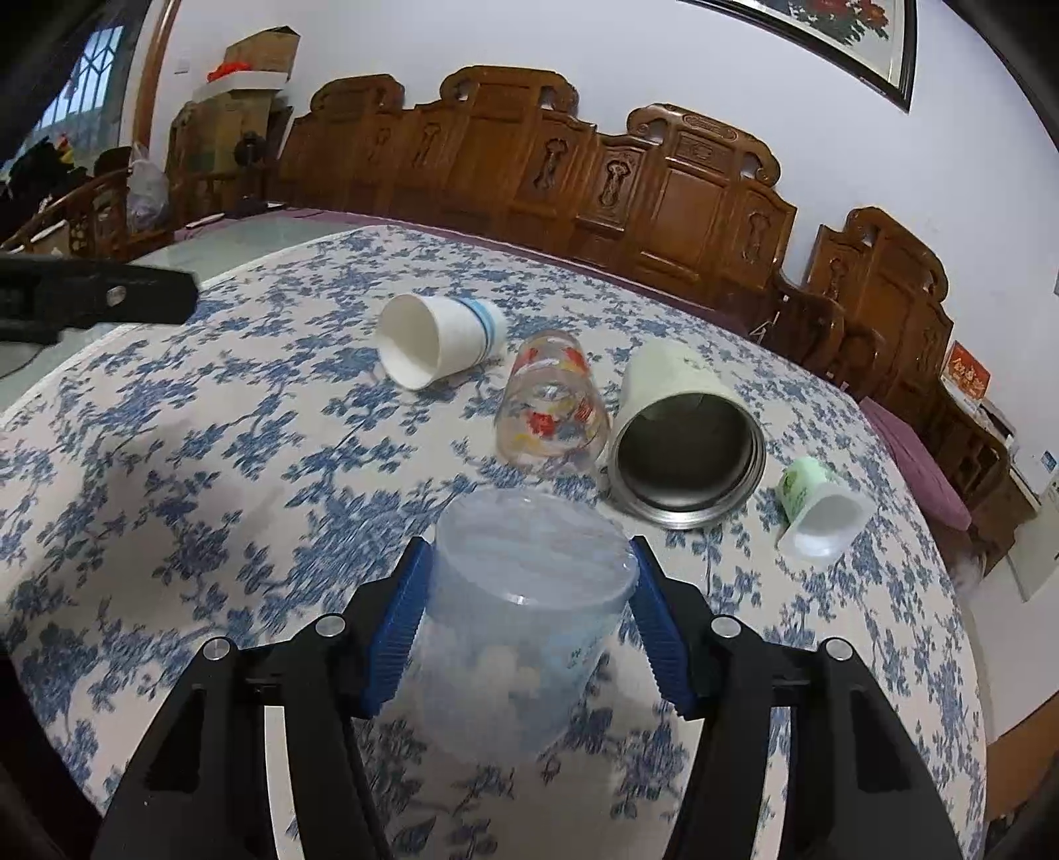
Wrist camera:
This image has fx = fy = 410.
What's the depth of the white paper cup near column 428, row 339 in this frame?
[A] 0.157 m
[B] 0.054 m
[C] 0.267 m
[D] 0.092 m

C

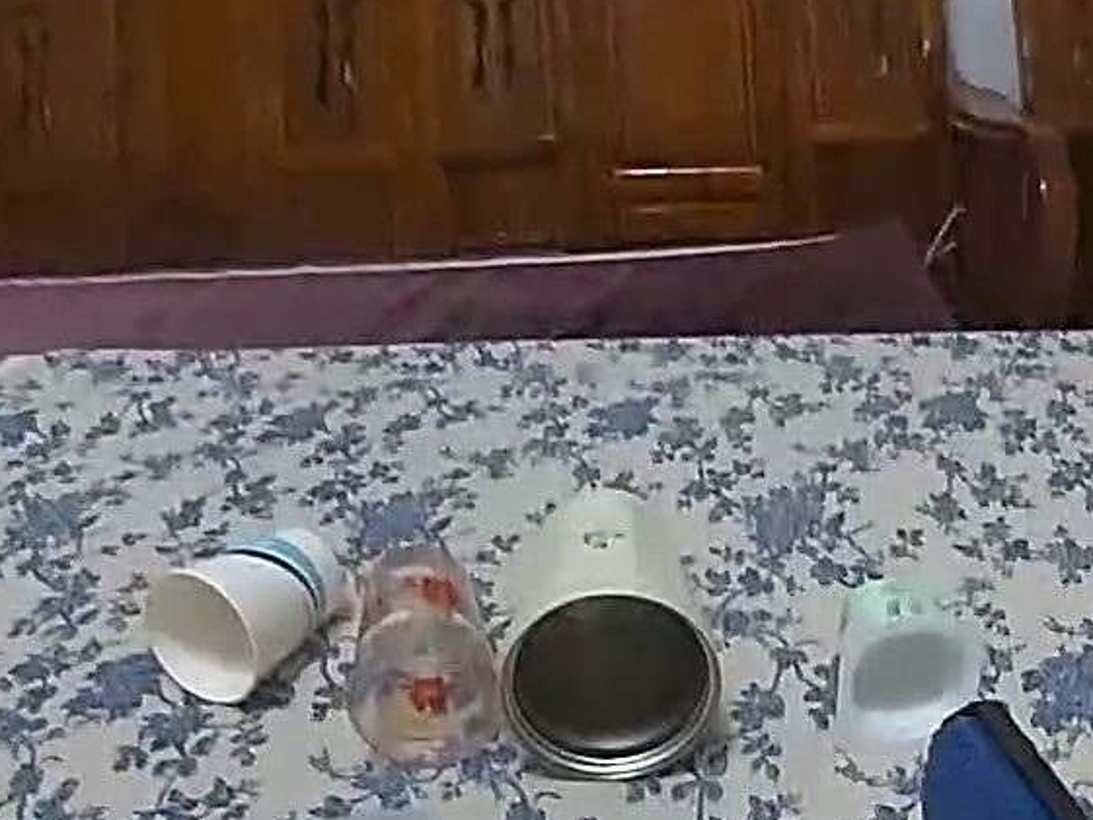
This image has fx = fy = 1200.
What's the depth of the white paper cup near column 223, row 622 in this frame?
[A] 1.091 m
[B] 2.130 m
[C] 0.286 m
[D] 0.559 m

D

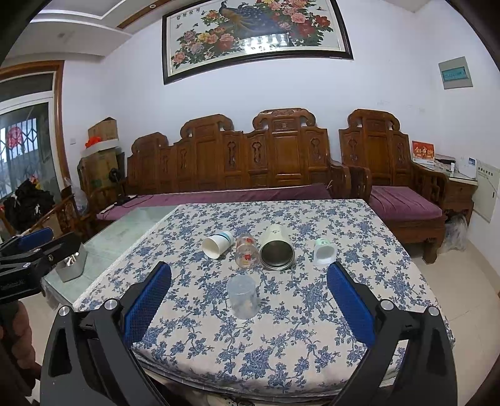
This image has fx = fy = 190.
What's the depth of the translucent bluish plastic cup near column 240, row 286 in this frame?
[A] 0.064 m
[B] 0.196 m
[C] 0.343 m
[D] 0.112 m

C

